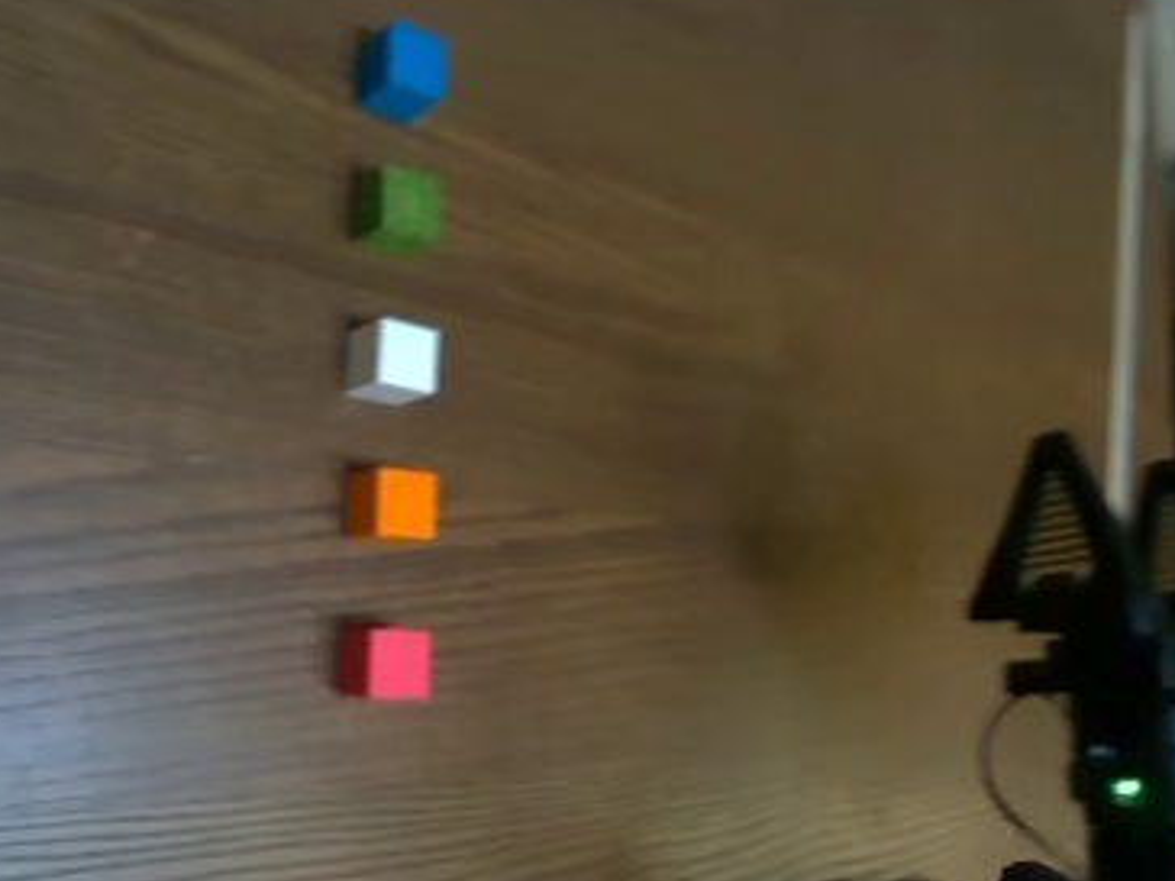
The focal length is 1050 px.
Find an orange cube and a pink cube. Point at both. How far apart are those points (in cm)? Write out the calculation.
Orange cube: at (395, 495), depth ≈ 40.6 cm
Pink cube: at (385, 650), depth ≈ 39.9 cm
Offset in the image plane ≈ 5.9 cm
Depth offset = 40.6 − 39.9 = 0.7 cm
Straight-line distance = √(offset in the image plane² + depth offset²) = √(5.9² + 0.7²) = 5.9 cm
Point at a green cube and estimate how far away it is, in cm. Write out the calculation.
Position in the image: (395, 192)
Opposite edges: (397, 166), (397, 253)
Size in pixels = 253 − 166 = 87 px
Actual size ≈ 3.4 cm
Depth = focal length × actual size ÷ size in pixels = 1050 × 3.4 ÷ 87 = 41.0 cm
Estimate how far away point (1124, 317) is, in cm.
85.8
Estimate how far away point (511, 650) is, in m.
0.45
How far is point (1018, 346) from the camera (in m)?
0.74
